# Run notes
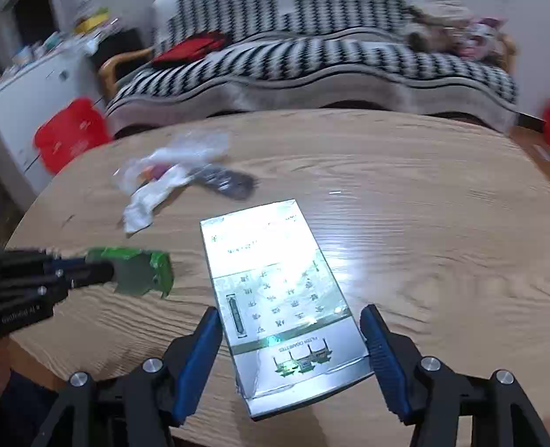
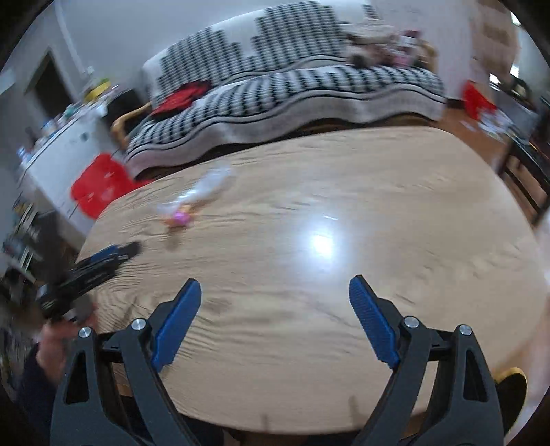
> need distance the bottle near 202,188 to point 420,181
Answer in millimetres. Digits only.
437
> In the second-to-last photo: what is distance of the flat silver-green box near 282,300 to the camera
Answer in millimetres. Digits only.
116
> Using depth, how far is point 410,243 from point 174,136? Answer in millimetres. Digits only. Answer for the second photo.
940
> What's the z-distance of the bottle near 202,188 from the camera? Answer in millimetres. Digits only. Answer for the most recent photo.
438
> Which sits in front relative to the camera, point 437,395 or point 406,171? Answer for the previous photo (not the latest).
point 437,395
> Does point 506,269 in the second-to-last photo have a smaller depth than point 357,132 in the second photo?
yes
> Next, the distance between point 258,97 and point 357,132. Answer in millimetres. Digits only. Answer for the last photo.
487
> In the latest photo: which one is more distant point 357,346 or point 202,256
point 202,256
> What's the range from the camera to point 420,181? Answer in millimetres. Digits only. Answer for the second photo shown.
298
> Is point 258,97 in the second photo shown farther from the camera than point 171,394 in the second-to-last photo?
yes
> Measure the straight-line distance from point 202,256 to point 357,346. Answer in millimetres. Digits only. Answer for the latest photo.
261
